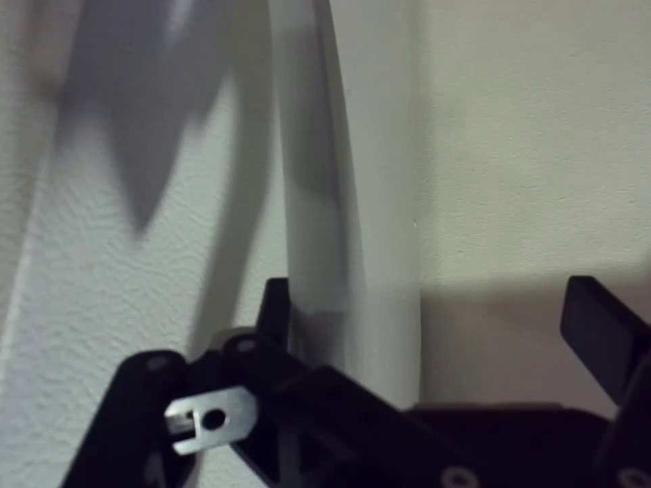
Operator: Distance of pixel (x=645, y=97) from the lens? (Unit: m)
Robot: 0.869 m
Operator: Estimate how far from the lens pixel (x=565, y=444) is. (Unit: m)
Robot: 0.086 m
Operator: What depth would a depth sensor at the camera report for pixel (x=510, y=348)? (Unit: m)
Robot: 0.818 m
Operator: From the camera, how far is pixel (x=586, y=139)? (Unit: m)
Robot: 0.875 m
